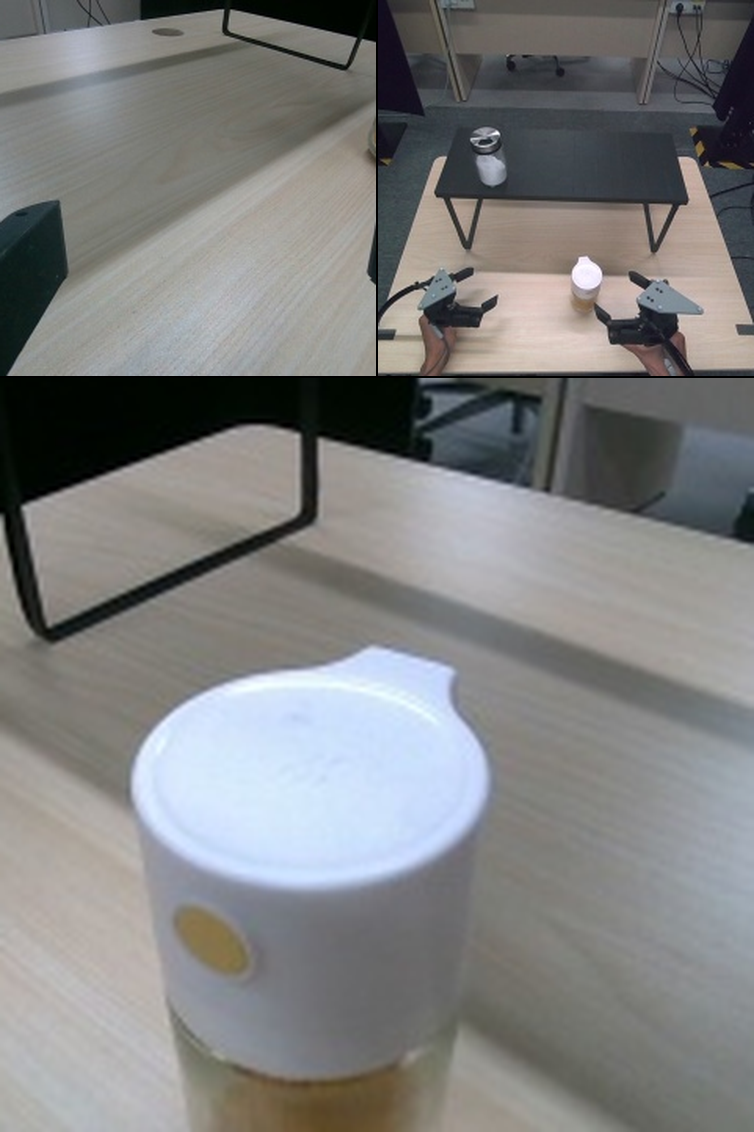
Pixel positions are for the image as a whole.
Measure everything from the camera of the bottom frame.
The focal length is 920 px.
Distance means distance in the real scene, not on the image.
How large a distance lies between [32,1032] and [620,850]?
22.3cm

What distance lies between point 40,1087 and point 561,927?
0.597 ft

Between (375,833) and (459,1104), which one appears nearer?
(375,833)

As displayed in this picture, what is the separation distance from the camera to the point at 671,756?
0.408 meters

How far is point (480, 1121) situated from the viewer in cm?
26.7

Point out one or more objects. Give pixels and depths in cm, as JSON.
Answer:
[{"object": "jar", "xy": [311, 901], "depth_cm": 15.6}]

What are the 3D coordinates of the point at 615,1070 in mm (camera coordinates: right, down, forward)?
(72, 96, 284)

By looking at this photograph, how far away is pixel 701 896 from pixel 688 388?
5.785ft

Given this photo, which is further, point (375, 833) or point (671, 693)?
point (671, 693)

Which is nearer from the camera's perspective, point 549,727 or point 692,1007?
point 692,1007

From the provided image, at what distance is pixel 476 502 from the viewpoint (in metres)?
0.637

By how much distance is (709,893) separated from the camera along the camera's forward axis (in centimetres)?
34.4

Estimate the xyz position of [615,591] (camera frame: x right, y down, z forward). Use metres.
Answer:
(0.131, -0.090, 0.533)

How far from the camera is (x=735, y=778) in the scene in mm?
396

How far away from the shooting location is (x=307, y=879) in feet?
0.508

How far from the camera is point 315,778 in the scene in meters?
0.174

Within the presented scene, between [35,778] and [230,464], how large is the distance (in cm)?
37.2

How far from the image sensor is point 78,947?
0.309 metres
